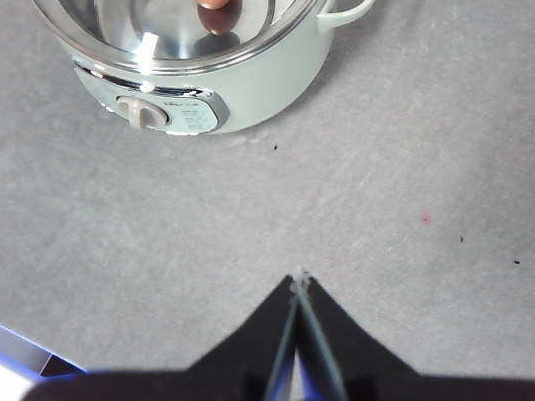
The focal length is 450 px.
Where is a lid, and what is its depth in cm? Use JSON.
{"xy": [125, 11], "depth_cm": 42.2}
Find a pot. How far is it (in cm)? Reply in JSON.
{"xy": [181, 68], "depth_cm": 31.1}
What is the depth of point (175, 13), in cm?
44.0
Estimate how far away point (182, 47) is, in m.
0.433
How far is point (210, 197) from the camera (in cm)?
42.9
